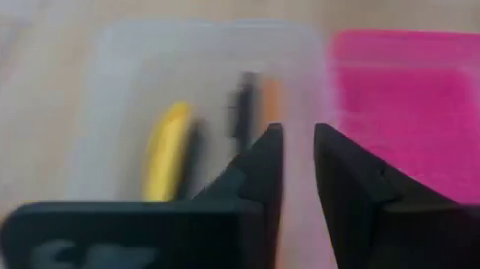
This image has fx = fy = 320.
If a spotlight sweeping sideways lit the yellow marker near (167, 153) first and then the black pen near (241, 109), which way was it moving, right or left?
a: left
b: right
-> b
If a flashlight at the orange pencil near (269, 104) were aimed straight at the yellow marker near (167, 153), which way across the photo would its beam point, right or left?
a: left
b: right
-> a
